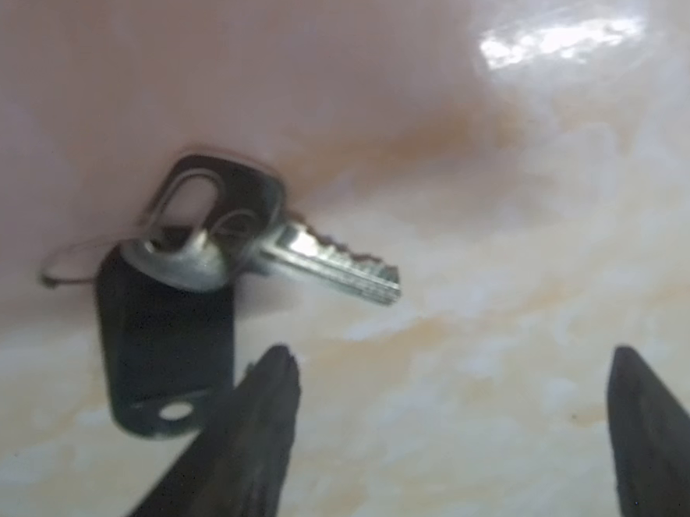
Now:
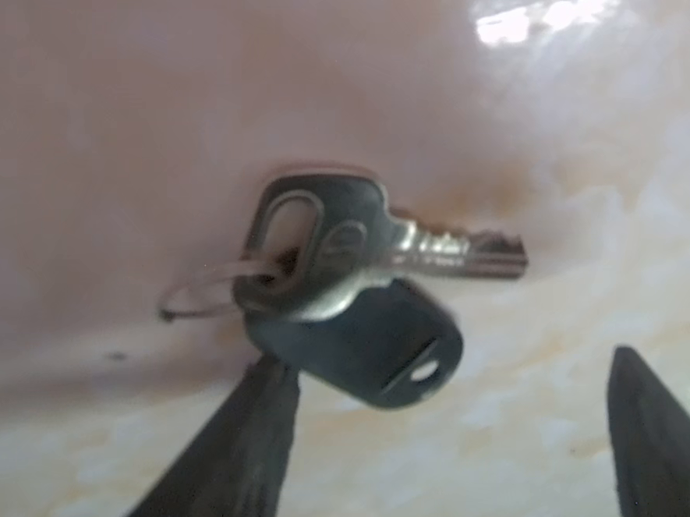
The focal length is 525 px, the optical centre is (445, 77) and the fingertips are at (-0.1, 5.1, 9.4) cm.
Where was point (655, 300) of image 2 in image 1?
[653, 254]
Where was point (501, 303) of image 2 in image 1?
[500, 240]
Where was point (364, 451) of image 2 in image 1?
[368, 390]
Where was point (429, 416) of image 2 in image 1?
[431, 356]
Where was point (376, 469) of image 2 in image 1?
[379, 412]
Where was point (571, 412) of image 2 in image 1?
[571, 371]
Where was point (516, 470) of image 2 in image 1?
[517, 431]
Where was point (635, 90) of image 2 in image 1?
[625, 26]
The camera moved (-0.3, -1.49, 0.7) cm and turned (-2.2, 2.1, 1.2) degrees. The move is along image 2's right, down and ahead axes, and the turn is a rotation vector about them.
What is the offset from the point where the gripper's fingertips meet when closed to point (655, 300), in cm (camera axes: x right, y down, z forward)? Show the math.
In image 1: (653, 254)
Lens distortion: small
Corrected for the turn = (653, 254) rotated by (2.2, -2.1, -1.2) degrees = (632, 226)
Disparity in y = 226 − 300 = -74 px
Pixels from centre = 226 − 77 = 149 px
Depth = (focal length × move down − pixels from centre × move ahead) / disparity = (525 × (-1.49) − 149 × 0.7) / (-74) = (-782.25 − 104.3) / (-74) = -886.55 / (-74) = 12.0 cm
Right of the camera ≈ 4.8 cm
Down from the camera ≈ 4.8 cm
Offset = (right, down, depth) − fingertips = (4.8, 4.8, 12.0) − (-0.1, 5.1, 9.4) = (4.9, -0.3, 2.6) cm
Between the fingers? no
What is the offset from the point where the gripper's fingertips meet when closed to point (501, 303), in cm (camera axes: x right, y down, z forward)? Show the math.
In image 1: (500, 240)
Lens distortion: small
Corrected for the turn = (500, 240) rotated by (2.2, -2.1, -1.2) degrees = (483, 217)
Disparity in y = 217 − 303 = -86 px
Pixels from centre = 217 − 77 = 140 px
Depth = (focal length × move down − pixels from centre × move ahead) / disparity = (525 × (-1.49) − 140 × 0.7) / (-86) = (-782.25 − 98) / (-86) = -880.25 / (-86) = 10.2 cm
Right of the camera ≈ 1.1 cm
Down from the camera ≈ 4.1 cm
Offset = (right, down, depth) − fingertips = (1.1, 4.1, 10.2) − (-0.1, 5.1, 9.4) = (1.2, -1.0, 0.8) cm
Between the fingers? maybe
